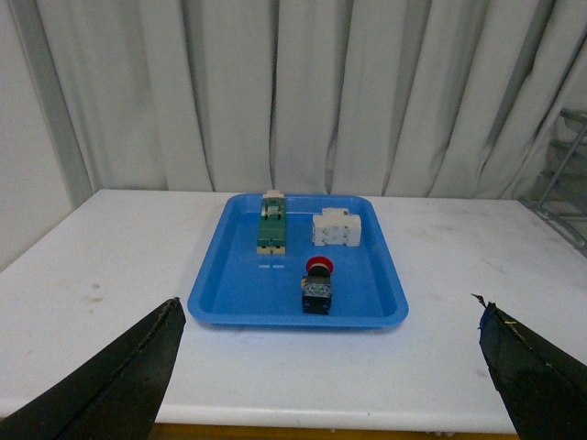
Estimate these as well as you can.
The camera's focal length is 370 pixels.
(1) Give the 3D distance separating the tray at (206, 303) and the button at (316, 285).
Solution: 13.8 cm
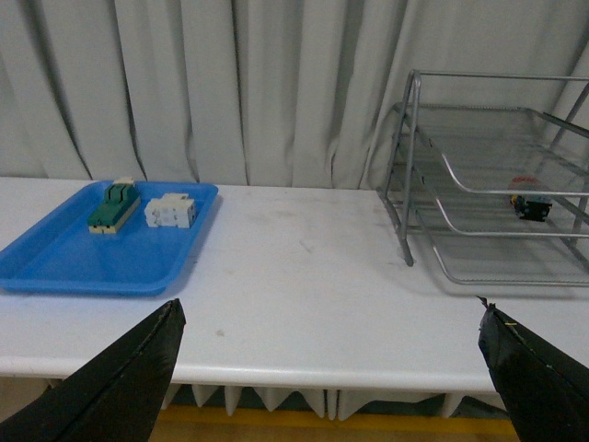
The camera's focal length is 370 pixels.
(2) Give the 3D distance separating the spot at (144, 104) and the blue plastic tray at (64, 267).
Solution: 33.5 cm
